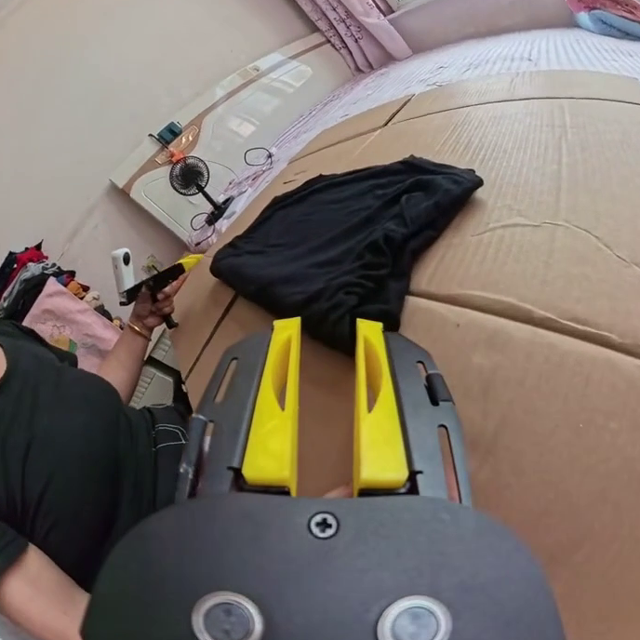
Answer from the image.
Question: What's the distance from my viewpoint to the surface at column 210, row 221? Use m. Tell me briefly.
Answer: The distance from the camera to the surface at column 210, row 221 is 1.221 m.

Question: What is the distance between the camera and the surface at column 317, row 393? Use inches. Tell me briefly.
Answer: The surface at column 317, row 393 lies at roughly 10.1 in from the camera.

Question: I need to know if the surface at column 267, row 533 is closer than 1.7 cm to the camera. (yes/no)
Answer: no

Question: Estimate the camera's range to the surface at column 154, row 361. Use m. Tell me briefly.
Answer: The surface at column 154, row 361 appears at a camera distance of 1.187 m.

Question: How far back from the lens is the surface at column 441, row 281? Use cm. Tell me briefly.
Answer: The camera sees the surface at column 441, row 281 at a depth of 23.5 cm.

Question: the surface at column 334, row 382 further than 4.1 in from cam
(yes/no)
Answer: yes

